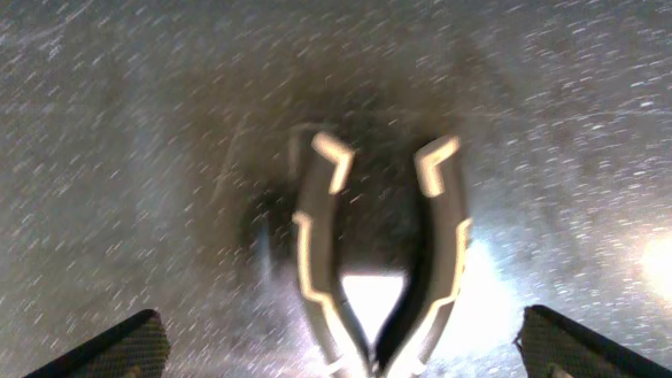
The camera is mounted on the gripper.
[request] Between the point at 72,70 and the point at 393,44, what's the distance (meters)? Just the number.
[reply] 0.108
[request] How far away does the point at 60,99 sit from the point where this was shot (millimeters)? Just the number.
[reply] 125
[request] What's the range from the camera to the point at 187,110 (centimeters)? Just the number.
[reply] 12.6
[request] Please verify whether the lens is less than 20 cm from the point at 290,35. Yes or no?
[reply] Yes.
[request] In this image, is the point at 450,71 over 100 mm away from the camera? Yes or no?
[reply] Yes.
